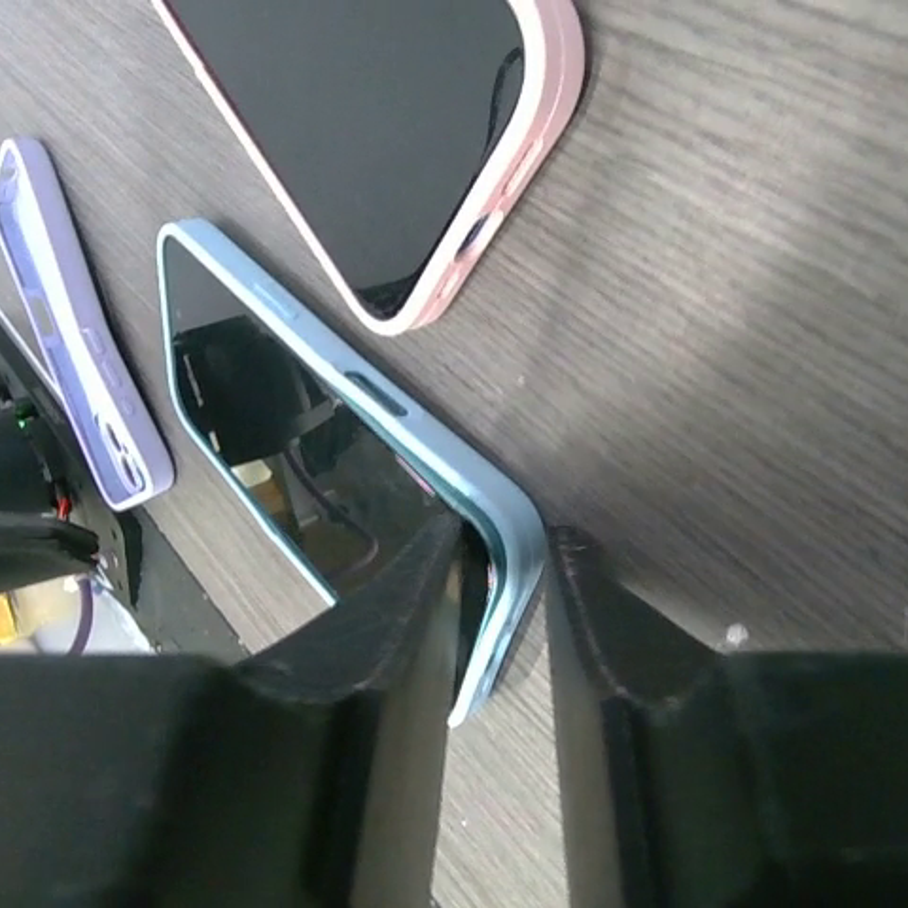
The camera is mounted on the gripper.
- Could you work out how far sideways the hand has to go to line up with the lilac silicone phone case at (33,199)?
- 185 millimetres left
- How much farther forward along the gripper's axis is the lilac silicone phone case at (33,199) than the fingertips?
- around 175 millimetres
